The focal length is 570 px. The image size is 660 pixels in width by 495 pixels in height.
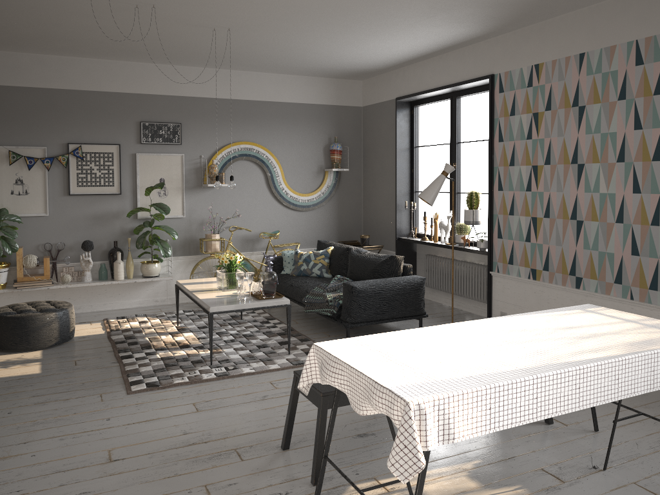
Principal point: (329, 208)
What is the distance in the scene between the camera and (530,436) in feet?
11.3

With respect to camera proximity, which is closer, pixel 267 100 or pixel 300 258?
pixel 300 258

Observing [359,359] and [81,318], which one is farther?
[81,318]

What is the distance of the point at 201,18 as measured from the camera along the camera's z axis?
16.7 ft

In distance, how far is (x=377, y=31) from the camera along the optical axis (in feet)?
18.2

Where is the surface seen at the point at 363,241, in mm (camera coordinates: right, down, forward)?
(446, 442, 7665)

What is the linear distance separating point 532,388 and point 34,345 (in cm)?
462

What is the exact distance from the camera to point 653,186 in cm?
431

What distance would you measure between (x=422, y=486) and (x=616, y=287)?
3263mm

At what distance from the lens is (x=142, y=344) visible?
5348mm

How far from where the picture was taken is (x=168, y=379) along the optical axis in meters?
4.39

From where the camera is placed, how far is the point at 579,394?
7.63 ft

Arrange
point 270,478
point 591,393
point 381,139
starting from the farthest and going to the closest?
point 381,139 → point 270,478 → point 591,393

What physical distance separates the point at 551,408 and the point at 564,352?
1.13 ft

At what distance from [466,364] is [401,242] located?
520 cm

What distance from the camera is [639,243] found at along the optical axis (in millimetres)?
4429

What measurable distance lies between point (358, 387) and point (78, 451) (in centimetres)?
196

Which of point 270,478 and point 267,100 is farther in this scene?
point 267,100

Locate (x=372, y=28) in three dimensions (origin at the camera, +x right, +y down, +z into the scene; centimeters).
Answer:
(40, -172, 544)

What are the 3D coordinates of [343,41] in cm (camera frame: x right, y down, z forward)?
(14, -174, 596)

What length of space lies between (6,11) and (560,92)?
486cm

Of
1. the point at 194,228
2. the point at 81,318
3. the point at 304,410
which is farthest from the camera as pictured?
the point at 194,228

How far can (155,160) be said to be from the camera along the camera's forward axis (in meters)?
7.06
